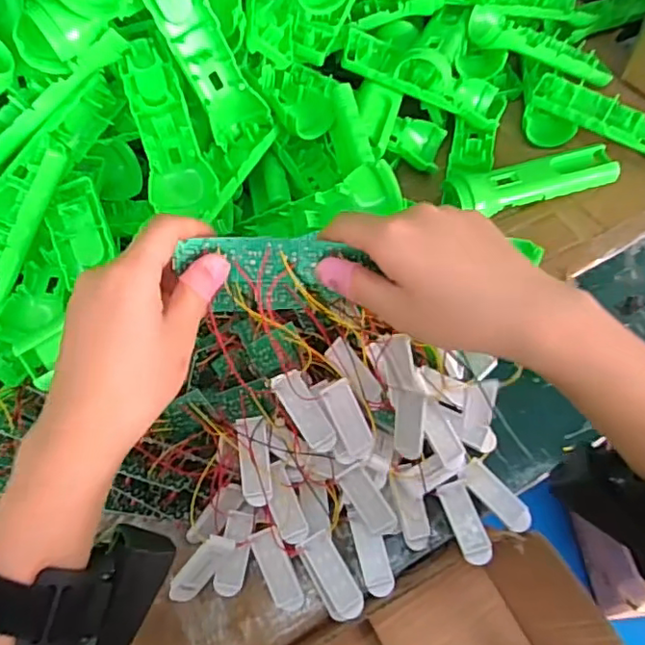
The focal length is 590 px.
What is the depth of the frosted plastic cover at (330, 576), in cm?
40.1
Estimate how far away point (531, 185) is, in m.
0.525
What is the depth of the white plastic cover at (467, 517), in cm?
41.7
